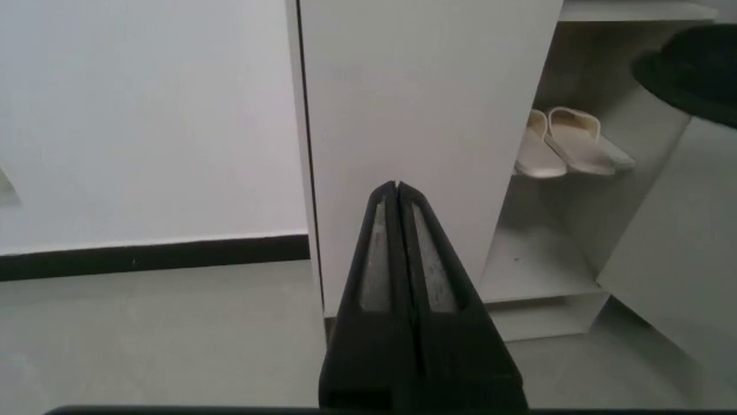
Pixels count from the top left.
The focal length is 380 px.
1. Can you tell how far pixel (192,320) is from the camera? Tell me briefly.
67.7 centimeters or so.
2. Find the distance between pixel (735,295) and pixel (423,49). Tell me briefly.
The distance is about 45.6 centimeters.
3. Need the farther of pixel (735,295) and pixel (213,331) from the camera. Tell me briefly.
Pixel (213,331) is the more distant one.
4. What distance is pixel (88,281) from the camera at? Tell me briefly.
73.2 centimeters from the camera.
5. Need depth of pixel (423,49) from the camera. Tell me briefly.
32.1 centimeters.
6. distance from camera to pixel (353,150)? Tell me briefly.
Maybe 36.8 centimeters.
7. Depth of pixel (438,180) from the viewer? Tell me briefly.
Somewhere near 41.0 centimeters.
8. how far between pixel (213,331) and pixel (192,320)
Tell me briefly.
I'd say 4.8 centimeters.
